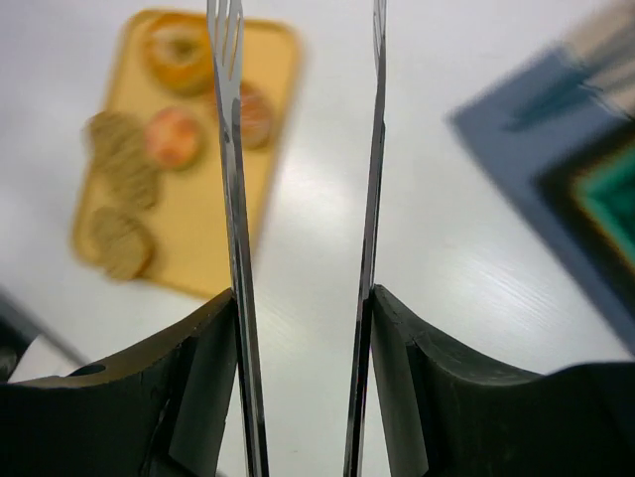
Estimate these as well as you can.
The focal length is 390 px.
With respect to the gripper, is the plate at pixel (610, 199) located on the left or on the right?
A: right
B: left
A
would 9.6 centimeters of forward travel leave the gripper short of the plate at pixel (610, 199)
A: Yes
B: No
A
